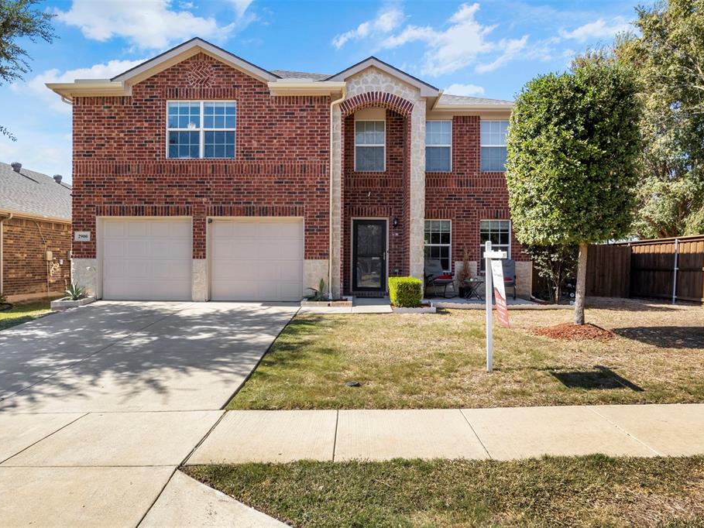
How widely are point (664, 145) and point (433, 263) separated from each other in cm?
1166

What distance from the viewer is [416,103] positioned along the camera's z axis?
39.8 feet

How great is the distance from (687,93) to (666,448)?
60.2 feet

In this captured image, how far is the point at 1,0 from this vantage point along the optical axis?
10.1 m

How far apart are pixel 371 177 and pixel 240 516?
11.4 m

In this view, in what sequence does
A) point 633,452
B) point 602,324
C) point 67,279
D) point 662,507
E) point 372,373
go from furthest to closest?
point 67,279 > point 602,324 > point 372,373 > point 633,452 > point 662,507

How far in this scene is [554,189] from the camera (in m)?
7.27

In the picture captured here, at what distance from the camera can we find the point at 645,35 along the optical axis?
1672 centimetres

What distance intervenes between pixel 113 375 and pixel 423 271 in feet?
28.0

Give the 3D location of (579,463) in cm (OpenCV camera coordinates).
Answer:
(174, 152, 326)

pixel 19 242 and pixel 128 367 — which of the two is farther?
pixel 19 242

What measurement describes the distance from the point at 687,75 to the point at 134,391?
67.3 ft

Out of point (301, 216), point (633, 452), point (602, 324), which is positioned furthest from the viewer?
point (301, 216)

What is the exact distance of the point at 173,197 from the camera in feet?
38.6

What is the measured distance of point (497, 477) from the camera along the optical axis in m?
3.06

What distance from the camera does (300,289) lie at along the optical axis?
12017 mm

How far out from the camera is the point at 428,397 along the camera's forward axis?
4.75 metres

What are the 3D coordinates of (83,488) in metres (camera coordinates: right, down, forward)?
(-1.87, 1.56, 2.97)

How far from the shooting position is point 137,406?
14.9ft

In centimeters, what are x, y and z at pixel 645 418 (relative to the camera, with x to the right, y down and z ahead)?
(285, 150, 414)

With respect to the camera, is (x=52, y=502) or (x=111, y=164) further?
(x=111, y=164)

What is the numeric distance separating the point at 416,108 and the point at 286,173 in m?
4.12

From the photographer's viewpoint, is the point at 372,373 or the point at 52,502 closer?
the point at 52,502
